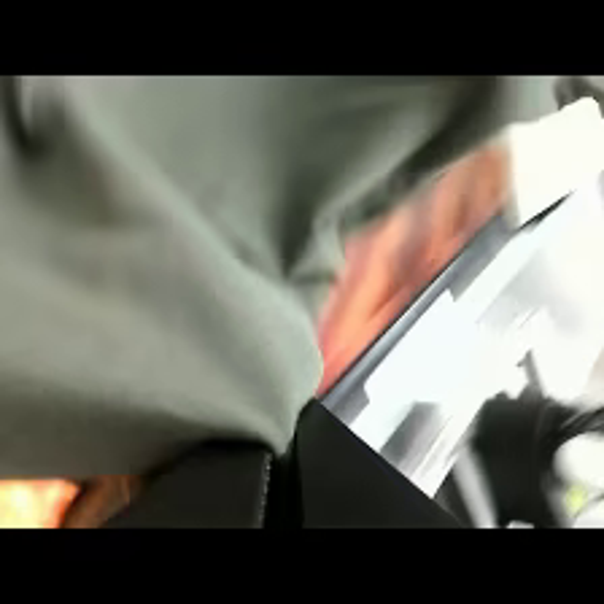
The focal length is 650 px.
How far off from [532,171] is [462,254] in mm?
135

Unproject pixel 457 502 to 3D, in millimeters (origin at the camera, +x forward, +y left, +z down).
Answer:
(656, -178, 194)

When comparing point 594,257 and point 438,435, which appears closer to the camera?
point 438,435

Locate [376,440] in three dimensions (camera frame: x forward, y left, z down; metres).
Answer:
(0.589, -0.086, 0.117)

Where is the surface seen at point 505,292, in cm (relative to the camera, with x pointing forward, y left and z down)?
(78.0, -27.0, -2.4)

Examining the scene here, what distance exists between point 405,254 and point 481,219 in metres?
0.157

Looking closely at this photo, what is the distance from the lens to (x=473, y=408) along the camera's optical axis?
2.236 feet

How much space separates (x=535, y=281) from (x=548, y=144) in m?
0.182

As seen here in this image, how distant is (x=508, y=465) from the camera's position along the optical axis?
649 millimetres

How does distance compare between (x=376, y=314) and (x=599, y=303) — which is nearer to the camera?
(x=376, y=314)

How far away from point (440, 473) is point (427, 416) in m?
0.057

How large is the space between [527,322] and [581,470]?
231mm

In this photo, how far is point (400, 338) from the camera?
63.4cm

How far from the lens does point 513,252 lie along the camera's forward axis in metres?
0.782

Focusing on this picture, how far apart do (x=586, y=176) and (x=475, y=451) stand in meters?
0.381

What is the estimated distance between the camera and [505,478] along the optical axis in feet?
2.153

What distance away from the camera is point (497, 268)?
755 millimetres

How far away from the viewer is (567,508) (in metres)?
0.648

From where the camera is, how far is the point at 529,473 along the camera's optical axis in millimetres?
632

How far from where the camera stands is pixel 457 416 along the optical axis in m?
0.670
